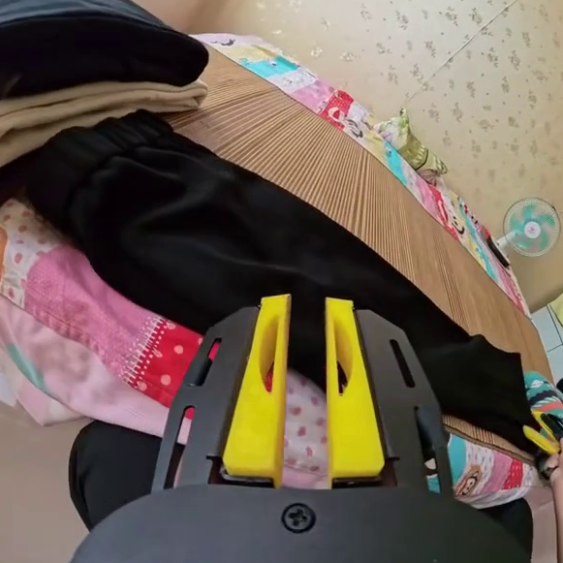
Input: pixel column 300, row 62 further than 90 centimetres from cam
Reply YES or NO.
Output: YES
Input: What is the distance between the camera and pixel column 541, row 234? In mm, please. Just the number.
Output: 1150
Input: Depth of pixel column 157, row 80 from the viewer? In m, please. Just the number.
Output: 0.306
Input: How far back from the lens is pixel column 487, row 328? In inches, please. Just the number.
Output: 25.6
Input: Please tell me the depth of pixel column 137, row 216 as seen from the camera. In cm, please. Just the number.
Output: 21.3
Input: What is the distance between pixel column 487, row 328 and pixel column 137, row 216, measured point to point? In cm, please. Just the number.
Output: 86.7
